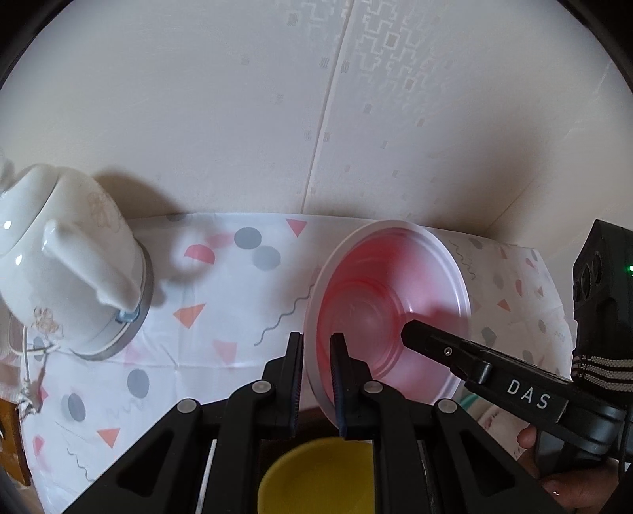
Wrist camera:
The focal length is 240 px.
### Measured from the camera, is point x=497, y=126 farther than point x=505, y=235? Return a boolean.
False

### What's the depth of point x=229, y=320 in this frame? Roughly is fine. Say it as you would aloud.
Two hundred sixteen millimetres.

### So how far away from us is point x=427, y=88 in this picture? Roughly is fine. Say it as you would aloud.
One hundred fifty-nine millimetres.

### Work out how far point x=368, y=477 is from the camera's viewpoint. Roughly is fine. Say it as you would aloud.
One hundred sixty-three millimetres.

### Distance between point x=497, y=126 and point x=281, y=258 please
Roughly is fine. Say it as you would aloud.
Three hundred ten millimetres.

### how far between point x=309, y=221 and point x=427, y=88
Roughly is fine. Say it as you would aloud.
Two hundred six millimetres.

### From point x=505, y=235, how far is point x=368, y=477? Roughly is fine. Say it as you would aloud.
Five hundred twenty-eight millimetres.

